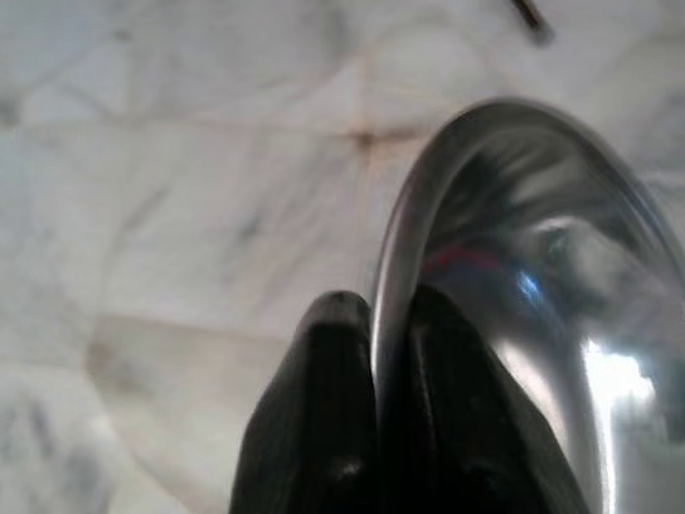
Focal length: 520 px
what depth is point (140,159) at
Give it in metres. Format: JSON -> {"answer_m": 0.830}
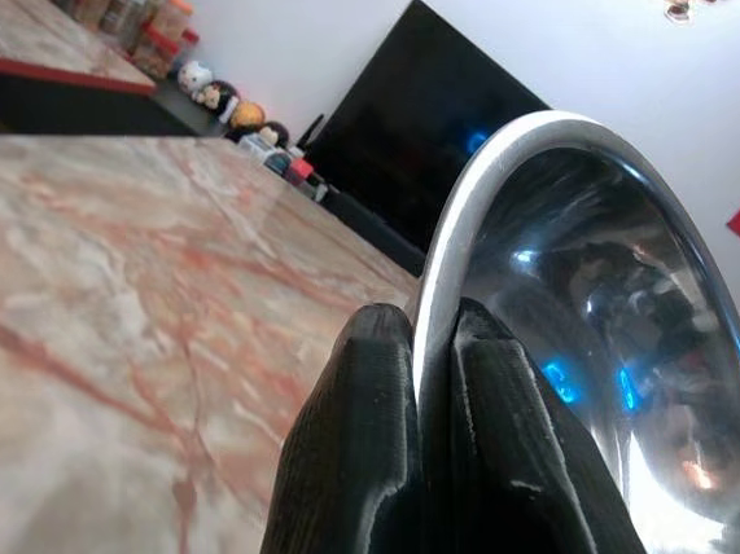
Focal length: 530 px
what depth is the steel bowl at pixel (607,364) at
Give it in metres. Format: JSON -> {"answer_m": 0.183}
